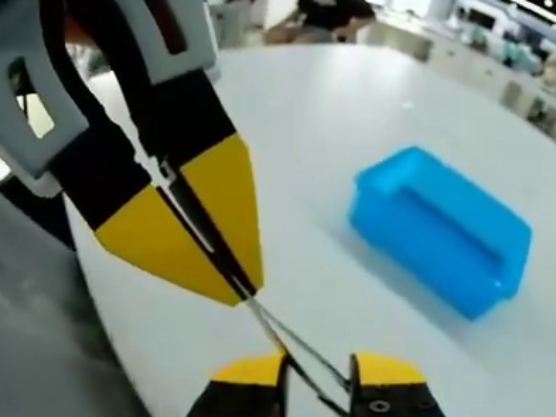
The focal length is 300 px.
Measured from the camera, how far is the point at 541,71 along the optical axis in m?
2.647

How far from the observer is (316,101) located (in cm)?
49.8

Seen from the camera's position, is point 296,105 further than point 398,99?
No

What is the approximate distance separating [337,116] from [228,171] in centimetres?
41.3

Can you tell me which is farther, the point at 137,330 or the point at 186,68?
the point at 137,330

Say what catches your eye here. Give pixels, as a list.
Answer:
- tweezers [279, 332]

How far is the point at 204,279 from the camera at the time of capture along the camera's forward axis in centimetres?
8.4

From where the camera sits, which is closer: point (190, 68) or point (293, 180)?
point (190, 68)

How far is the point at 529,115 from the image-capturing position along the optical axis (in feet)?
8.717

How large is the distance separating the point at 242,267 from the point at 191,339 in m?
0.130

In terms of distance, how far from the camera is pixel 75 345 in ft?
0.543

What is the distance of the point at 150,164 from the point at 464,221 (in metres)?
0.358

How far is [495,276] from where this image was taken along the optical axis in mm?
242

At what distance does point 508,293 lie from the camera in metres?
0.172

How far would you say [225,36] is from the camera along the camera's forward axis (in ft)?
6.121

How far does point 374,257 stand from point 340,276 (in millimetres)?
41

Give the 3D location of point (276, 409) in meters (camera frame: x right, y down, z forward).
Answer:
(-0.002, 0.051, 0.065)

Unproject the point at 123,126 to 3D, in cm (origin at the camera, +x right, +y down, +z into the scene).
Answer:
(-22.2, -11.4, 37.8)
